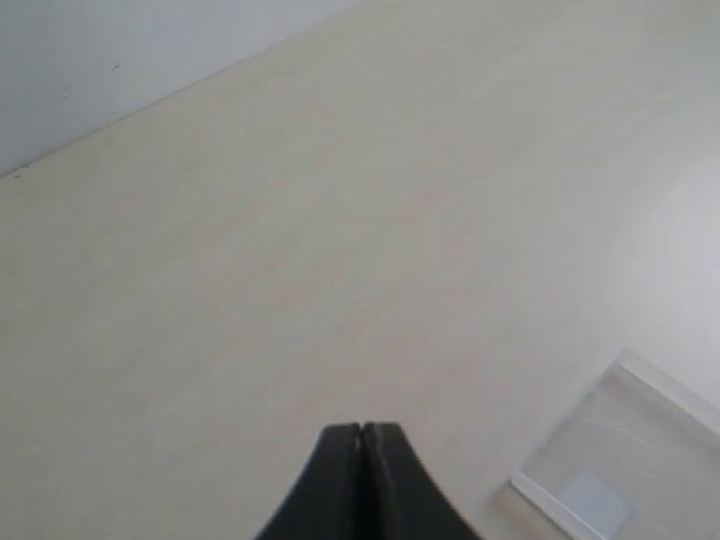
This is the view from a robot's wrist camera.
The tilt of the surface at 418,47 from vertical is 90°.
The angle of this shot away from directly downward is 42°.
